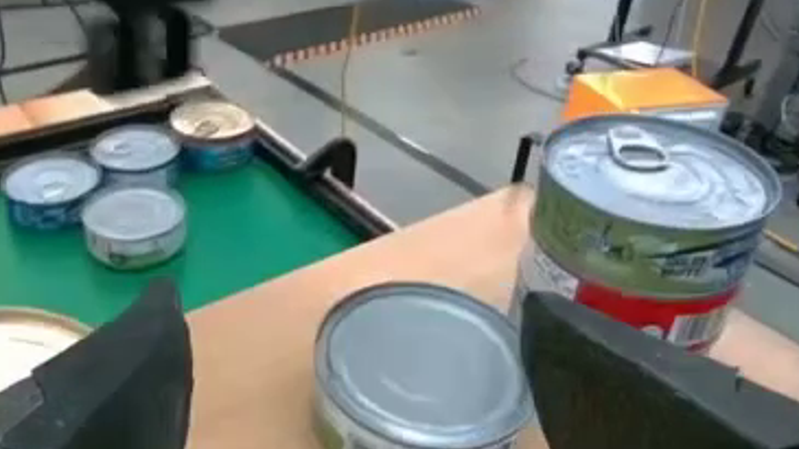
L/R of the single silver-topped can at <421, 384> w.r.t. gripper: Right
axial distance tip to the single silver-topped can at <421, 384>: 5 inches
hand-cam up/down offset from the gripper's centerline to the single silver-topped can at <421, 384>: 4 inches down
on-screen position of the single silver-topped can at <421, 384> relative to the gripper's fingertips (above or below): Below
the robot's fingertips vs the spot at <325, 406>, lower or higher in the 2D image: Higher
